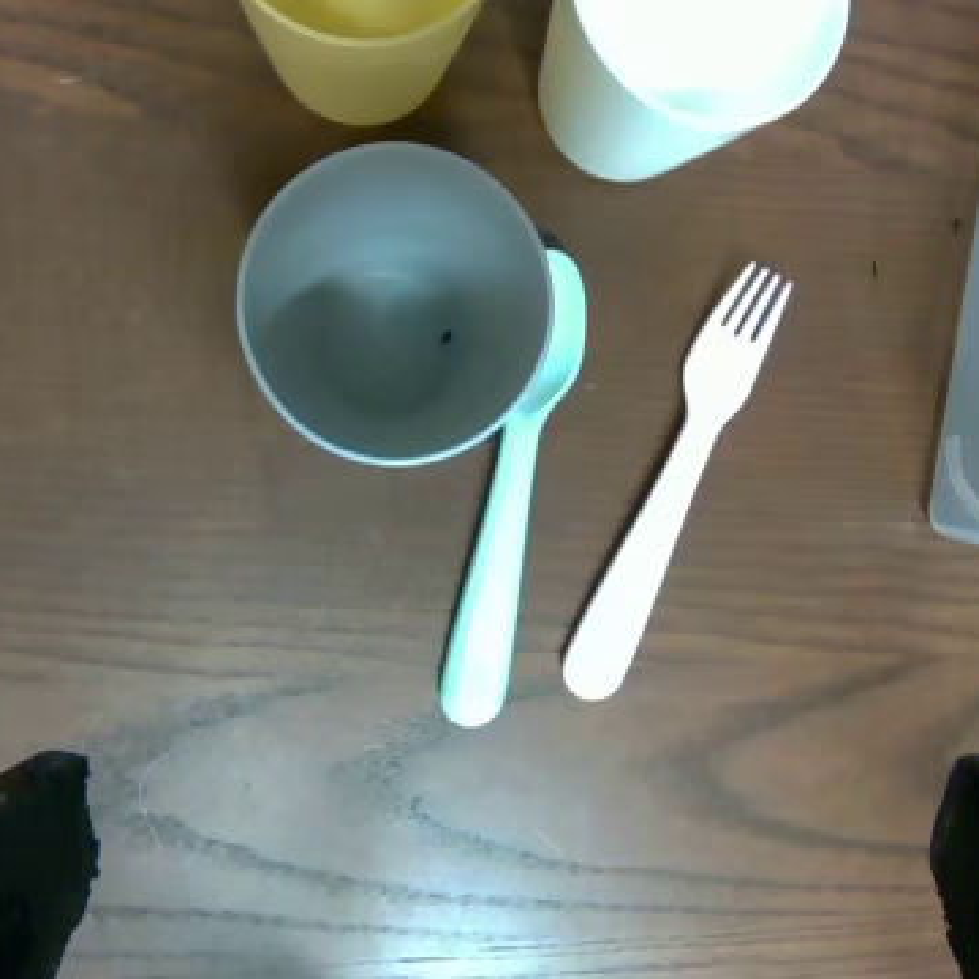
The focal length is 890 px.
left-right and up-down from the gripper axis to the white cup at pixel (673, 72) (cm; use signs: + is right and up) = 4.3, 7.0
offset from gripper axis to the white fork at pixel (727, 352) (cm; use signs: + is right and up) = 8.0, -2.0
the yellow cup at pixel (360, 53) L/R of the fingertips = left
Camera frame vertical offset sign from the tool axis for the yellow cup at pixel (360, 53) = up
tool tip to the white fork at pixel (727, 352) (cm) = 24.4
